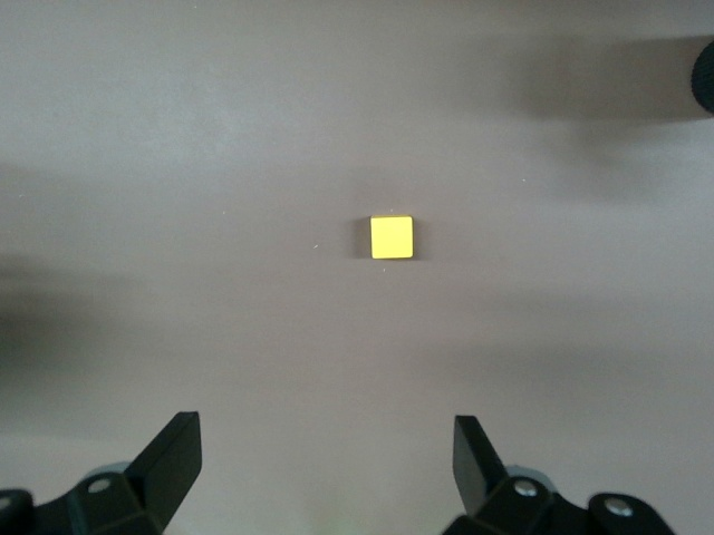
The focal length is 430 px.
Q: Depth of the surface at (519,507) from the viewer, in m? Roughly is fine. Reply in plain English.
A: The distance between the lens and the surface at (519,507) is 0.10 m.
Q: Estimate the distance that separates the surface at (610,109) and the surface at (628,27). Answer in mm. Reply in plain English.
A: The estimated distance from the surface at (628,27) to the surface at (610,109) is 94 mm.
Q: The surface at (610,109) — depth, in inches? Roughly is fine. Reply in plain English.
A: Looking through the camera, the surface at (610,109) is about 21 in away.
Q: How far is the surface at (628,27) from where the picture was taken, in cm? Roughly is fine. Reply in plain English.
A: The z-distance from the camera to the surface at (628,27) is 51 cm.
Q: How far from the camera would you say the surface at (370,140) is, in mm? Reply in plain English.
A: Relative to the camera, the surface at (370,140) sits at a depth of 550 mm.
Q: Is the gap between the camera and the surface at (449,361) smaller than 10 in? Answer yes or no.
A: no
